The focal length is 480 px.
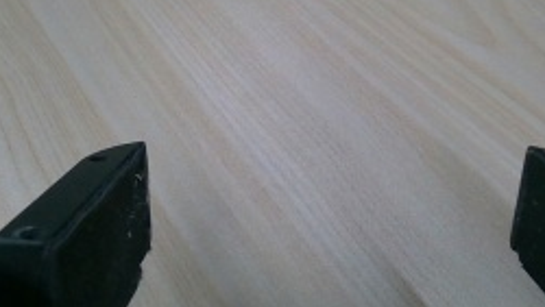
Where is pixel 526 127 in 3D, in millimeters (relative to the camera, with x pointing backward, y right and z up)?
(-153, 84, 9)

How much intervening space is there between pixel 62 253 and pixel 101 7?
134mm

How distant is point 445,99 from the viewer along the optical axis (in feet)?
0.52

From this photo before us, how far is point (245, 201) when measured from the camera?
0.14 metres

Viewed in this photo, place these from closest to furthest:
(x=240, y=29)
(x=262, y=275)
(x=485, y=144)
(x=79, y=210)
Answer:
1. (x=79, y=210)
2. (x=262, y=275)
3. (x=485, y=144)
4. (x=240, y=29)

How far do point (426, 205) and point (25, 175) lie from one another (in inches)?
4.62

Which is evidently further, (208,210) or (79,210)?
(208,210)

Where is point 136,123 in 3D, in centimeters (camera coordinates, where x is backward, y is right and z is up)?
(-15.0, -4.3, 1.0)

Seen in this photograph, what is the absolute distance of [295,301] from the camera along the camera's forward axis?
0.12 m

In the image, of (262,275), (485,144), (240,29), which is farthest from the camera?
(240,29)

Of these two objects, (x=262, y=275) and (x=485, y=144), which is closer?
(x=262, y=275)

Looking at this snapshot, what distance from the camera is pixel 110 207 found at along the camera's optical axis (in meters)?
0.08

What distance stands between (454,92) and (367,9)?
46mm

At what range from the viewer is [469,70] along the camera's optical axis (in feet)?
0.54

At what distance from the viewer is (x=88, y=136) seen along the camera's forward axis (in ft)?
0.48

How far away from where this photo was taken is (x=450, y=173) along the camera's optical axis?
144 mm

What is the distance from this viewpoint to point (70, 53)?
6.39 inches

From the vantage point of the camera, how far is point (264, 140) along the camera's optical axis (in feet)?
0.49

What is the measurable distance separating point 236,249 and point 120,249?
0.05 metres

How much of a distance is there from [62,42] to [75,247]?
12.0cm

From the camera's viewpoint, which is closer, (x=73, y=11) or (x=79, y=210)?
(x=79, y=210)

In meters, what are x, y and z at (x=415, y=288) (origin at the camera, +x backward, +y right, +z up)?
(-0.127, 0.038, -0.036)

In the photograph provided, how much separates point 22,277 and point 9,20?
13.9 cm
